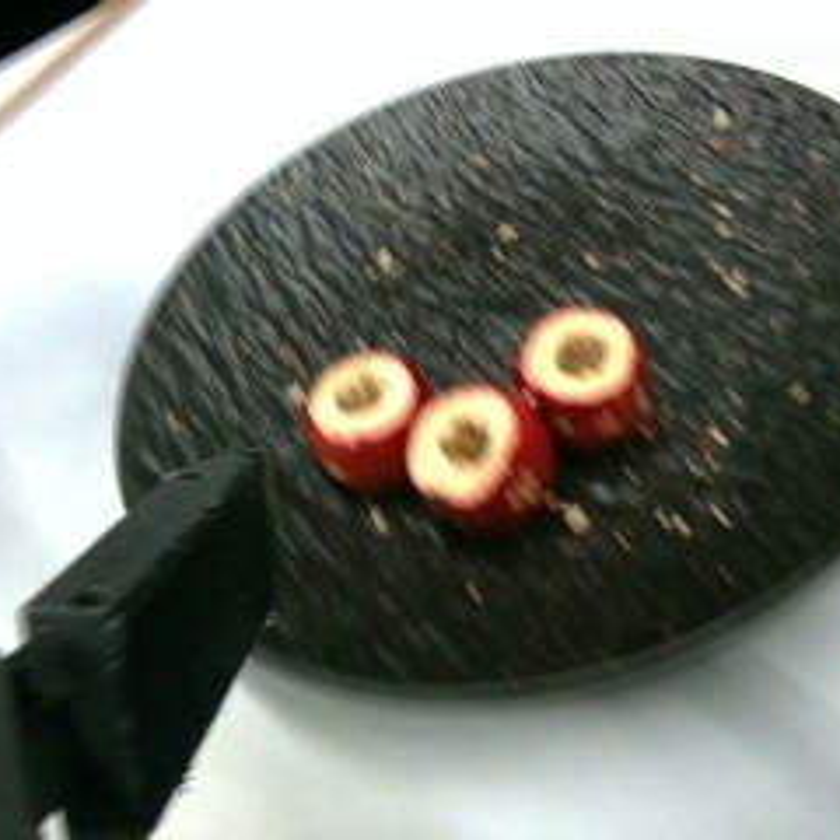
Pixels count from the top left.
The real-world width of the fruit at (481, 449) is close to 32mm.
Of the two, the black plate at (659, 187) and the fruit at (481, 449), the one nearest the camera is the fruit.
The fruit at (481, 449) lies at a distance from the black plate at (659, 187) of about 103mm.
